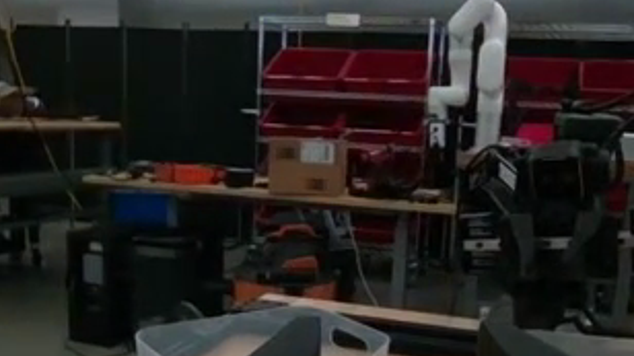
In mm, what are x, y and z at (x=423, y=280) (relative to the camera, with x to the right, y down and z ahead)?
(549, 533, 3395)

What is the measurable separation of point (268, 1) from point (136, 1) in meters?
1.06

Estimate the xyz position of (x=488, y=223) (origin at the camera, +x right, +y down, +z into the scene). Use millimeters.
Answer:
(158, 42, 606)

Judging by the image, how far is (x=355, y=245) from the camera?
3.18 meters

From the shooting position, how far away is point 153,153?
4.65 meters

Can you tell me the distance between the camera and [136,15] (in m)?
5.50

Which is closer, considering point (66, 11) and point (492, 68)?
point (492, 68)

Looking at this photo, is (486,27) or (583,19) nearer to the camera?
(486,27)

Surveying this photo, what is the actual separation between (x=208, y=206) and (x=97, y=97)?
1.95 metres

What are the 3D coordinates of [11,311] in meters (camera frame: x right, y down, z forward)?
(-1.589, 0.700, 3.488)

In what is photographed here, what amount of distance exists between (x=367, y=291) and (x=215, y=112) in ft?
6.76

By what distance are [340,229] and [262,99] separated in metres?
1.40

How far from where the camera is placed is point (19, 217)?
3764 mm

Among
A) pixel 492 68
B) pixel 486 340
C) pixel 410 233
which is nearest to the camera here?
pixel 486 340

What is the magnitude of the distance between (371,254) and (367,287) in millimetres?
275

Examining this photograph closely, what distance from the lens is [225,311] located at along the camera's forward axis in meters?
3.02

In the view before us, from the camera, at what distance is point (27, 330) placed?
3.21 metres

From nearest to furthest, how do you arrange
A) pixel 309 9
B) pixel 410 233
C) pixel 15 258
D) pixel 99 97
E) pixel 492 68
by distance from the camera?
pixel 492 68 < pixel 410 233 < pixel 15 258 < pixel 99 97 < pixel 309 9

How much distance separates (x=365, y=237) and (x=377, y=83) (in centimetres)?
104.3

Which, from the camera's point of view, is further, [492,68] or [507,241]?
[492,68]

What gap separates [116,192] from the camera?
3.34 m

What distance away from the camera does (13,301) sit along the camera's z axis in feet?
11.98

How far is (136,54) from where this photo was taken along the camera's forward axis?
486.2 cm
